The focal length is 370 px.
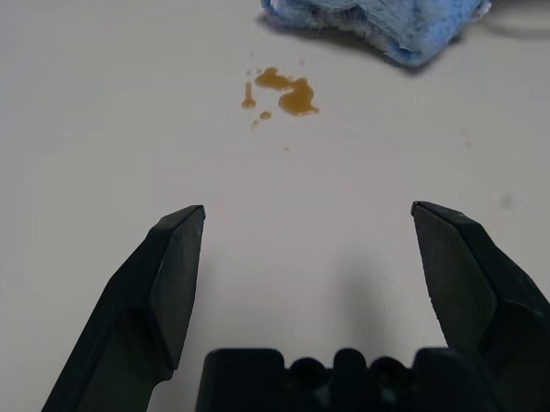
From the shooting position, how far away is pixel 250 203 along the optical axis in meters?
0.20

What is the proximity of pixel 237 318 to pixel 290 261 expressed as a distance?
0.04 metres

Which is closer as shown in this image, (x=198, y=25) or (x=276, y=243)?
(x=276, y=243)

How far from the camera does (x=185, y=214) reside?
0.11 m

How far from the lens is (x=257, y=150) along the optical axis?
0.22 metres

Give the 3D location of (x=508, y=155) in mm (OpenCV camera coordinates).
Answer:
(143, -31, 219)

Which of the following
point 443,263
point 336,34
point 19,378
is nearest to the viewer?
point 443,263

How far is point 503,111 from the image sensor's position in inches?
9.63

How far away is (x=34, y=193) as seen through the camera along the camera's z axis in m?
0.20

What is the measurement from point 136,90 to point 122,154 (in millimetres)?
67

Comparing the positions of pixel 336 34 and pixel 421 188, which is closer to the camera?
pixel 421 188

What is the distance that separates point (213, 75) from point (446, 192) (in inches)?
7.17

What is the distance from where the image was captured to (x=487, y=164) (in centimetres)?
21.4

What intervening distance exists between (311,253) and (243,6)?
27.1 cm

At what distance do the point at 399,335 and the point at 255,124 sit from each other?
0.15 meters

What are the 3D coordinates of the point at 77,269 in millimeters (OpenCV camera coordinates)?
(-94, 30, 175)

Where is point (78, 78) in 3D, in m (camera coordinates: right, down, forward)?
(-0.146, -0.094, 0.271)

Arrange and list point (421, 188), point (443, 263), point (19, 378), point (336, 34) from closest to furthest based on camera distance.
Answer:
1. point (443, 263)
2. point (19, 378)
3. point (421, 188)
4. point (336, 34)

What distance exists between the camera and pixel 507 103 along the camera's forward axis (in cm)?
25.0

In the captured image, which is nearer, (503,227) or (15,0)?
(503,227)

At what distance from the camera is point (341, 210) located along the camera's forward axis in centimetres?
19.5

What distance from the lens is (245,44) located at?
0.30 metres

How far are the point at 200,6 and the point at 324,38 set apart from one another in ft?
0.42
